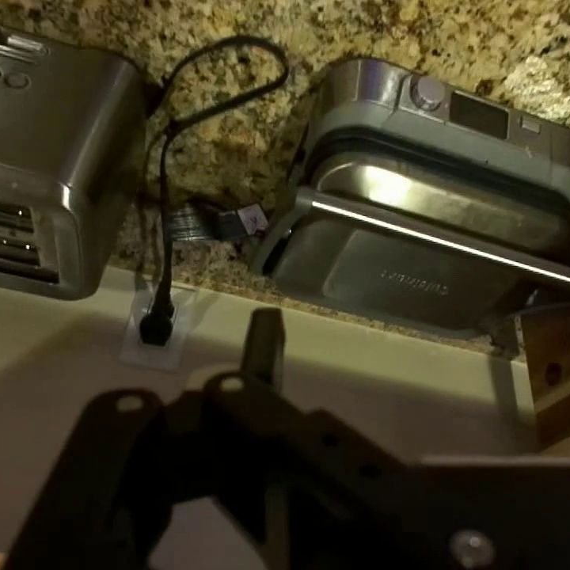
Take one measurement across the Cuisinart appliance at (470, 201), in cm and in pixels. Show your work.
True size ≈ 26.6 cm
Opposite edges: (426, 329), (503, 107)
Size in pixels = √((503 - 426)² + (329 - 107)²) = 235 px
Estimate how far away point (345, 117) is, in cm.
55.1
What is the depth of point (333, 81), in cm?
57.3
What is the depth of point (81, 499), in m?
0.085
